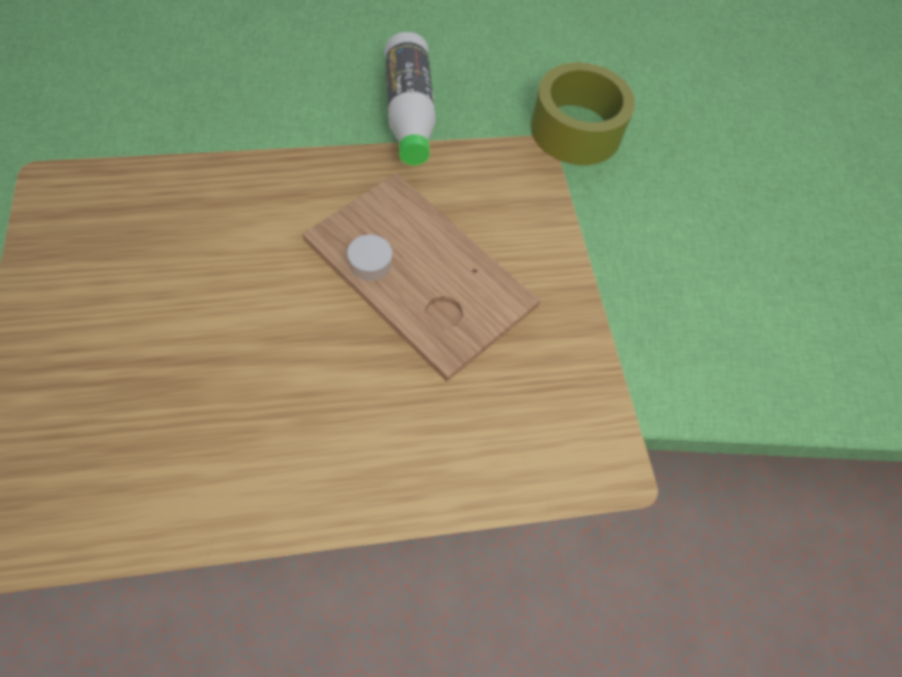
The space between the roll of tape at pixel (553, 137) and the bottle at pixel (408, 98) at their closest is 10.5cm.
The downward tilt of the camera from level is 60 degrees.
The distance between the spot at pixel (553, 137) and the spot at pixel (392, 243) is 20.7cm.
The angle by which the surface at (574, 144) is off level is 90 degrees.
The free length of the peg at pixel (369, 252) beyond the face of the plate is 1.6cm.
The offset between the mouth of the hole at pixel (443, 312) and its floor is 0.9cm.
